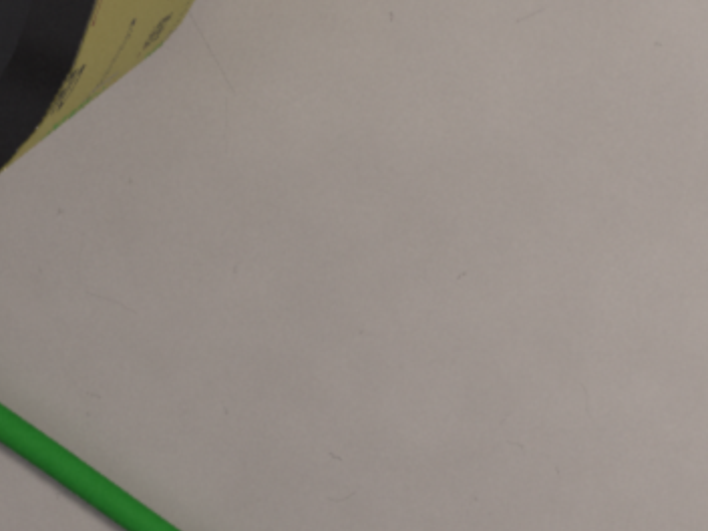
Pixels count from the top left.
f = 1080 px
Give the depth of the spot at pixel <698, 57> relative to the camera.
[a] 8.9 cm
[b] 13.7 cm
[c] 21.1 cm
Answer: [c]
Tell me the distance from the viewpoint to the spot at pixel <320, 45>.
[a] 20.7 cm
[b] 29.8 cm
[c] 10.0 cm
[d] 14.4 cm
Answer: [a]
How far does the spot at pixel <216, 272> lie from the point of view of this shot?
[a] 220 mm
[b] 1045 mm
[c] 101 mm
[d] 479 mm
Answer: [a]
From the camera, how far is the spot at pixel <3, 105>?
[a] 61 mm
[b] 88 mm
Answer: [b]
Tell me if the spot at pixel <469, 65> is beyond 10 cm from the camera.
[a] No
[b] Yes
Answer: [b]
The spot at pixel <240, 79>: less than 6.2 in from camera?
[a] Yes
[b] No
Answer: [b]
